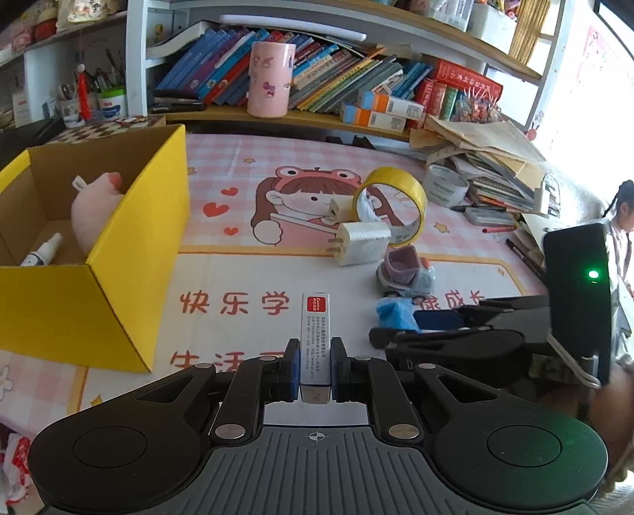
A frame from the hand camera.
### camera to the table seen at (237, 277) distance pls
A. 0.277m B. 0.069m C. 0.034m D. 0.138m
A

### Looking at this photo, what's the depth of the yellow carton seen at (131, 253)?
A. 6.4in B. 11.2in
A

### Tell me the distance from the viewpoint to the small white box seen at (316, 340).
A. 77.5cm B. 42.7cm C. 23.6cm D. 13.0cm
D

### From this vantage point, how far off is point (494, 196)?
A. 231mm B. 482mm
B

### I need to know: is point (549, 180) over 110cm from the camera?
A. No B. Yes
A

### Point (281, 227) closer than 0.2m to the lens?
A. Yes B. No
B

